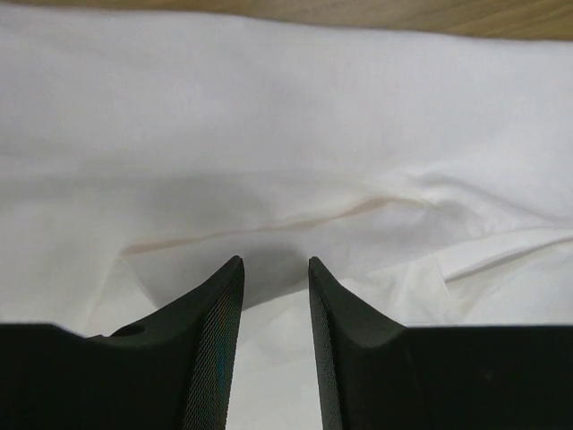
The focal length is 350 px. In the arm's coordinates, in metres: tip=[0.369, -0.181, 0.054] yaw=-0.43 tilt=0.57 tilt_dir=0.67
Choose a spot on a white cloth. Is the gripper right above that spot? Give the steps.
White cloth: pixel (174, 143)
Where the gripper would land: (258, 234)
Offset right in the picture ≈ -0.036 m
Offset up in the picture ≈ 0.046 m
Picture right, in the arm's axes = (cos(yaw), sin(yaw)) = (cos(-0.43), sin(-0.43)) = (0.909, -0.417)
Picture up, in the arm's axes = (-sin(yaw), cos(yaw)) = (0.417, 0.909)
Move = offset right × picture right + offset up × picture up = -0.036 × (0.909, -0.417) + 0.046 × (0.417, 0.909) = (-0.014, 0.057) m
Goal = tip + move = (0.369, -0.181) + (-0.014, 0.057) = (0.355, -0.124) m
Distance to move = √((-0.014)² + 0.057²) = 0.059 m
Lined up (within 0.02 m)? 0.059 ≥ 0.02, so no
